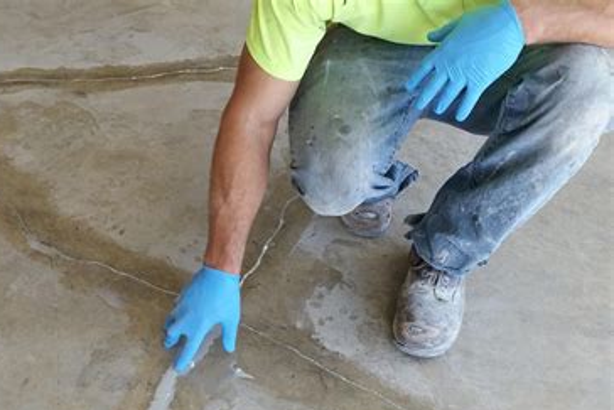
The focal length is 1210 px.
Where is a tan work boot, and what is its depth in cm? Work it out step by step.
Position in the image: (427, 309)
Opposite edges: (424, 356), (432, 267)
Size in pixels = √((432 − 424)² + (356 − 267)²) = 89 px
Physical size ≈ 16.7 cm
Depth = focal length × physical size ÷ size in pixels = 1210 × 16.7 ÷ 89 = 227.0 cm
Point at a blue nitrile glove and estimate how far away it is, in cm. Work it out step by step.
Position in the image: (204, 314)
Opposite edges: (176, 368), (228, 274)
Size in pixels = √((228 − 176)² + (368 − 274)²) = 107 px
Physical size ≈ 19.4 cm
Depth = focal length × physical size ÷ size in pixels = 1210 × 19.4 ÷ 107 = 219.4 cm
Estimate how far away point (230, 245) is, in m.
2.155
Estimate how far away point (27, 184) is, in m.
2.495
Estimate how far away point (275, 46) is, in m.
2.051
